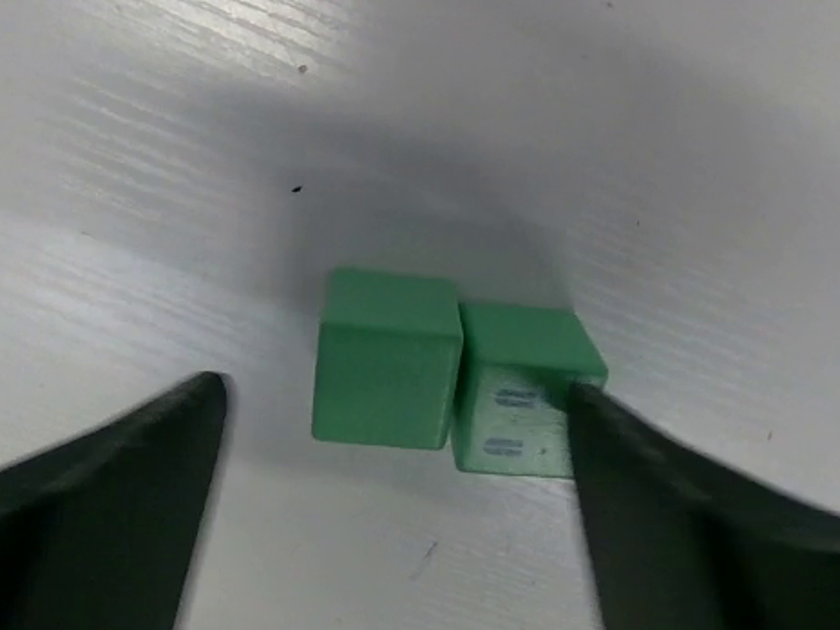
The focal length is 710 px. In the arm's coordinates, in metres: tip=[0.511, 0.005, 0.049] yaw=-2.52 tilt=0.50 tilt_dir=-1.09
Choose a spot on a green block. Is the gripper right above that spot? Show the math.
Green block: pixel (391, 326)
Going straight down, the gripper lands at: (392, 393)
Error right in the picture ≈ 0.000 m
Error up in the picture ≈ 0.014 m
Picture right, in the arm's axes = (cos(yaw), sin(yaw)) = (cos(-2.52), sin(-2.52)) = (-0.813, -0.582)
Picture up, in the arm's axes = (-sin(yaw), cos(yaw)) = (0.582, -0.813)
Move = error right × picture right + error up × picture up = 0.000 × (-0.813, -0.582) + 0.014 × (0.582, -0.813) = (0.008, -0.011) m
Goal = tip + move = (0.511, 0.005) + (0.008, -0.011) = (0.519, -0.006) m
Distance to move = √(0.008² + (-0.011)²) = 0.014 m
Lined up (within 0.02 m)? 0.014 < 0.02, so yes
